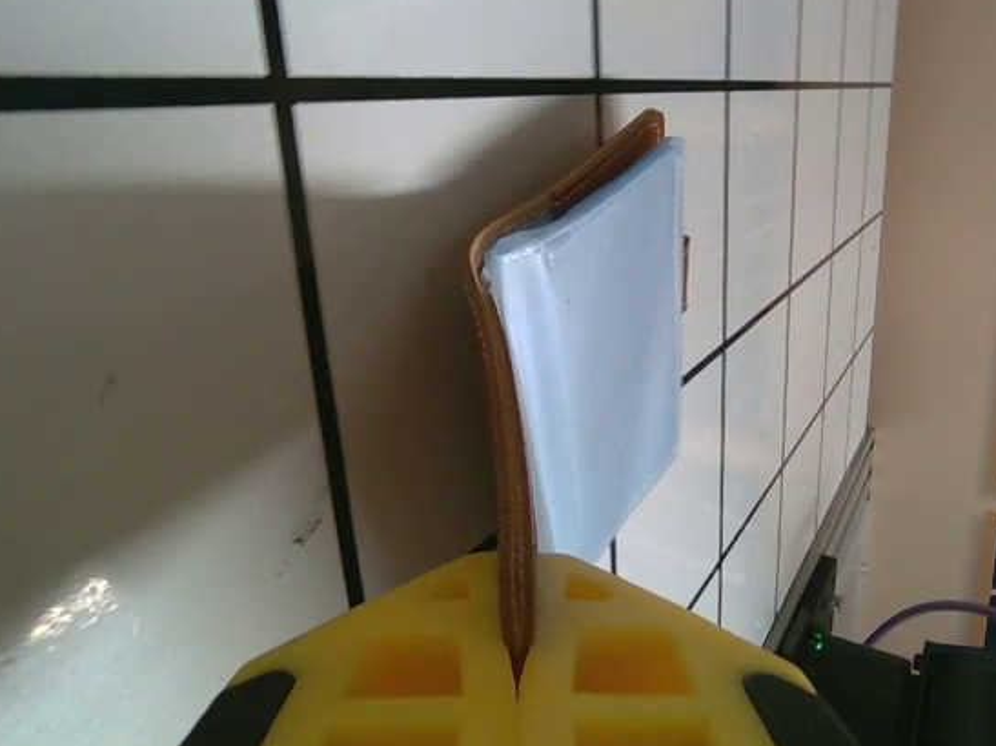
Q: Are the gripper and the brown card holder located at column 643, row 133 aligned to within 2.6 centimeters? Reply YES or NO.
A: NO
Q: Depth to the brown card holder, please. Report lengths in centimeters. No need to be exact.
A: Around 18 centimeters
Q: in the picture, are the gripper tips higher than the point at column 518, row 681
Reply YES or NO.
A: YES
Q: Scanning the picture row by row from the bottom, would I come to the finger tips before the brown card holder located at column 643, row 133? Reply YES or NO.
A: YES
